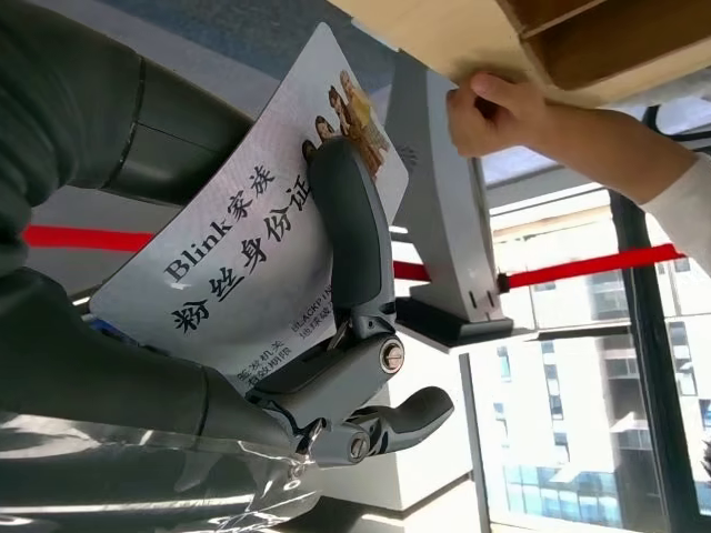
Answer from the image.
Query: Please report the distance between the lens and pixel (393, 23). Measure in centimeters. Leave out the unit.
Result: 36.6
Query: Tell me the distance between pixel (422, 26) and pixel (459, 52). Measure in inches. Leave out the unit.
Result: 2.0
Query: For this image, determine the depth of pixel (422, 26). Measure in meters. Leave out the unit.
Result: 0.371
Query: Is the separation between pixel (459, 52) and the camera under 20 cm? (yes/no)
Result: No.
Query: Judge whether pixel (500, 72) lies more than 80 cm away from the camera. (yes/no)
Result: No.
